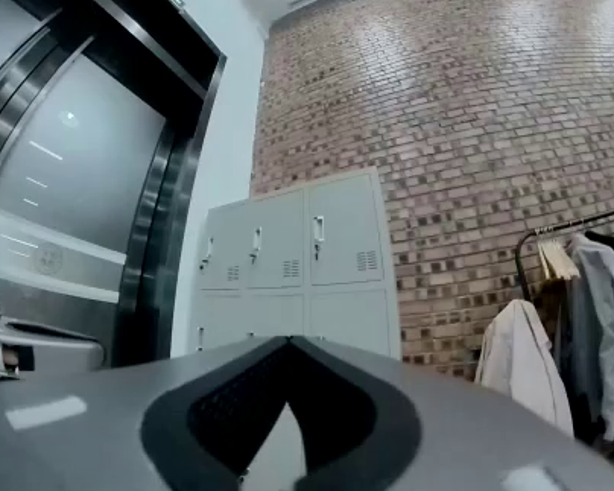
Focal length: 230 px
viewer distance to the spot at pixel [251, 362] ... 0.083 m.
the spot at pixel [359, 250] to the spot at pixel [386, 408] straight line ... 0.781 m.
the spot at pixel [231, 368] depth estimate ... 0.076 m.
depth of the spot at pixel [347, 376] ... 0.073 m.
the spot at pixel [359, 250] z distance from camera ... 0.817 m.
